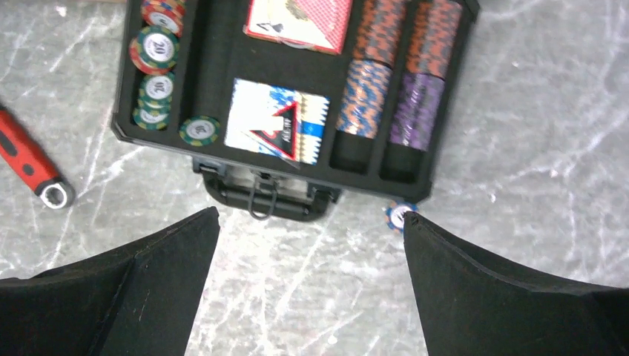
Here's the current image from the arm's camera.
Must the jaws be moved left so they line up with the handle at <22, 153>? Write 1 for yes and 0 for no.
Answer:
1
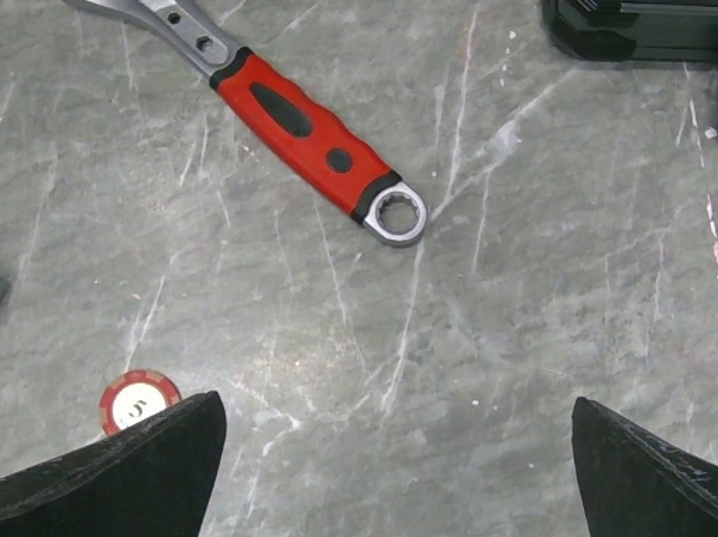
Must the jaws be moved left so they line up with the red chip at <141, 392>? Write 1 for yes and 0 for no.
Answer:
1
